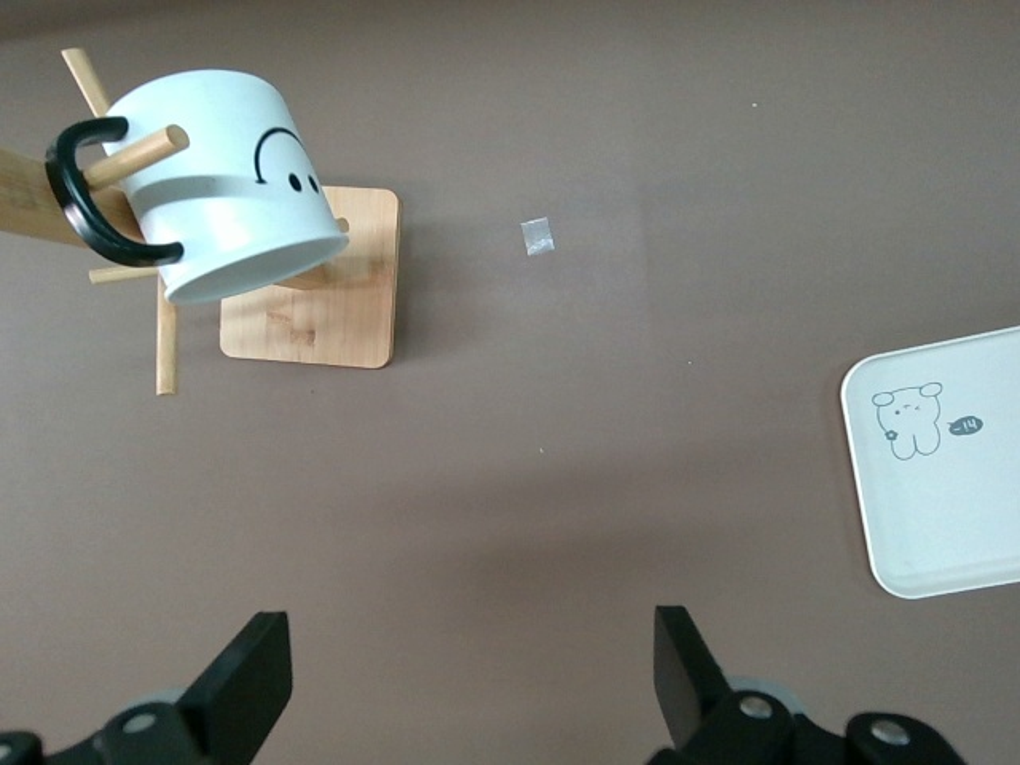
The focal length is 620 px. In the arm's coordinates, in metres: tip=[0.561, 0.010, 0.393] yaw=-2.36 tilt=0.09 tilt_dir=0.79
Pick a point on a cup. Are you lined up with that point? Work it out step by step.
Cup: pixel (223, 192)
Where the gripper would land: (542, 419)
Gap right in the image ≈ -0.115 m
Gap up in the image ≈ 0.138 m
Image right, in the arm's axes = (cos(yaw), sin(yaw)) = (cos(-2.36), sin(-2.36)) = (-0.710, -0.704)
Image up, in the arm's axes = (-sin(yaw), cos(yaw)) = (0.704, -0.710)
Move = gap right × image right + gap up × image up = -0.115 × (-0.710, -0.704) + 0.138 × (0.704, -0.710) = (0.179, -0.017) m
Goal = tip + move = (0.561, 0.010) + (0.179, -0.017) = (0.740, -0.007) m
Length of the move = √(0.179² + (-0.017)²) = 0.180 m
Lined up (within 0.02 m)? 0.180 ≥ 0.02, so no
